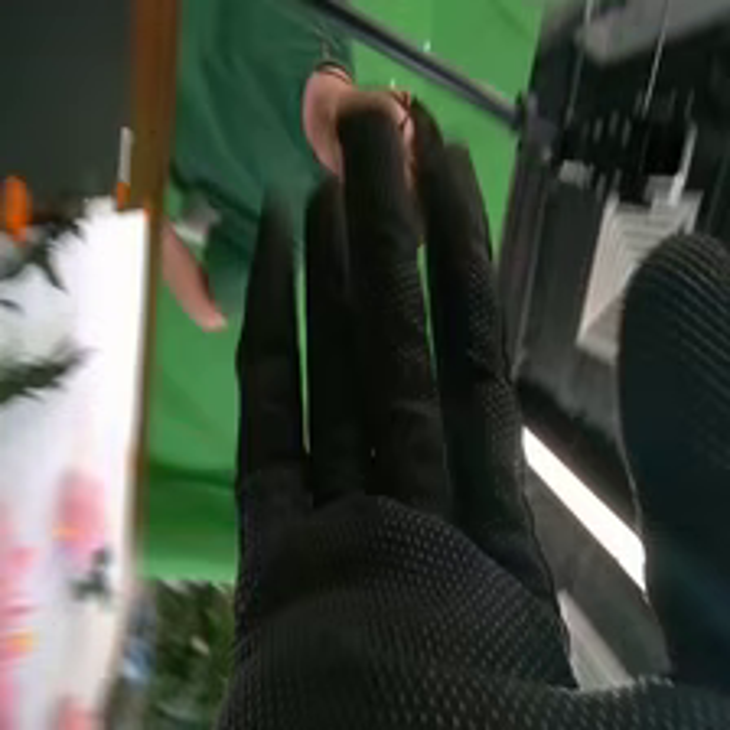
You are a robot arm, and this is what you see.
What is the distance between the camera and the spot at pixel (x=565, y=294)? 2.11 m or so.
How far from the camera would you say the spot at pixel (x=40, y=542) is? Looks like 0.24 m.
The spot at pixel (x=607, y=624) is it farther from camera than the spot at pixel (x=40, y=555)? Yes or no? Yes.
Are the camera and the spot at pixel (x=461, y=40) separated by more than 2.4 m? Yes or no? No.
